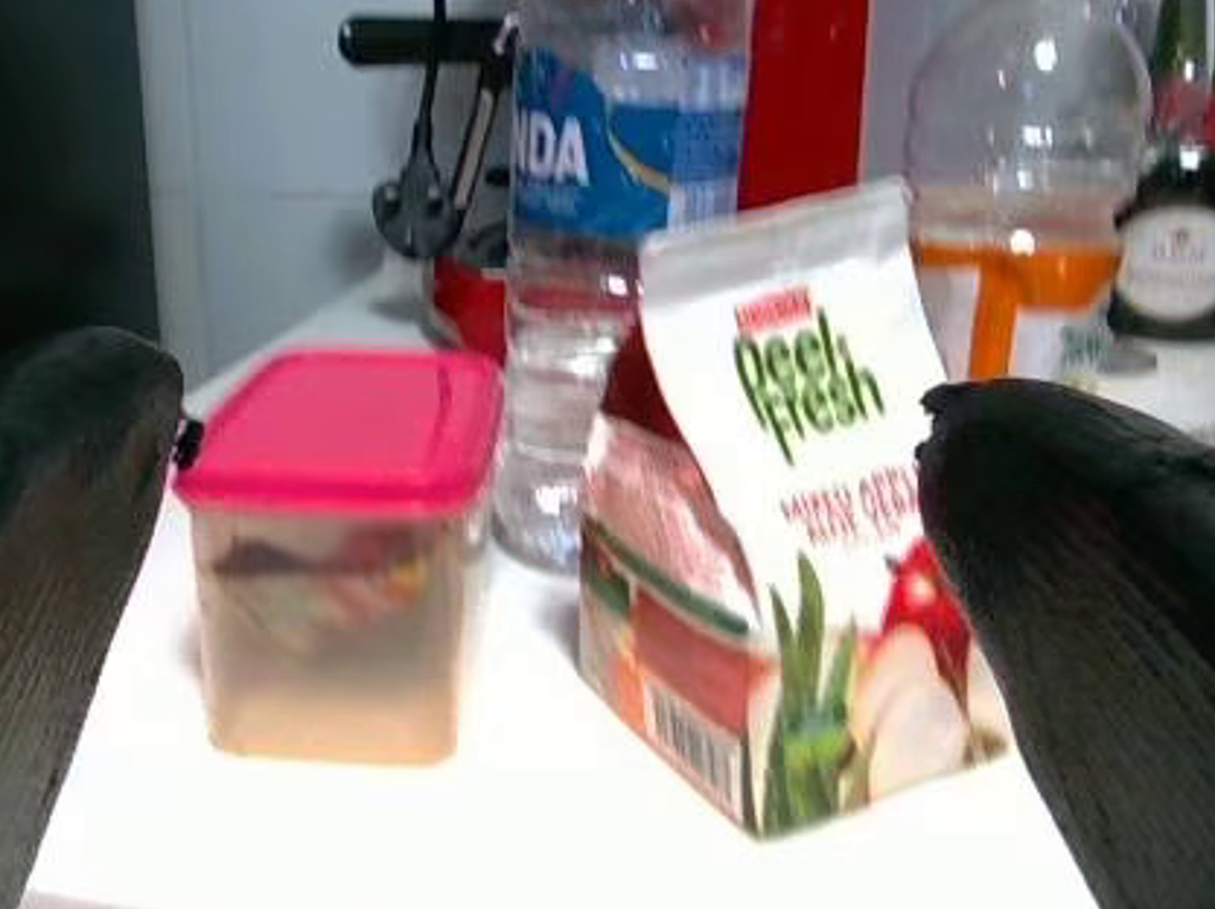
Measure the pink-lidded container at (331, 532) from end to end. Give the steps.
Actual size ≈ 9.5 cm
Edges: (314, 755), (345, 351)
Size in the image = √((345 - 314)² + (755 - 351)²) = 405 px
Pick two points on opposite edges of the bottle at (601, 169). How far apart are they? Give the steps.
Actual size ≈ 5.8 cm
Edges: (515, 165), (736, 176)
Size in the image = √((736 - 515)² + (176 - 165)²) = 221 px
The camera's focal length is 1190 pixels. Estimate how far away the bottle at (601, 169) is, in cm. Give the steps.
Depth = focal length × actual size / size in the image = 1190 × 5.8 / 221 = 31.2 cm
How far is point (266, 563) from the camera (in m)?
0.239
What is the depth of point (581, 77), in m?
0.300
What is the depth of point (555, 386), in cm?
32.1
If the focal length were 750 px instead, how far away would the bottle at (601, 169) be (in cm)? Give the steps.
Depth = focal length × actual size / size in the image = 750 × 5.8 / 221 = 19.7 cm
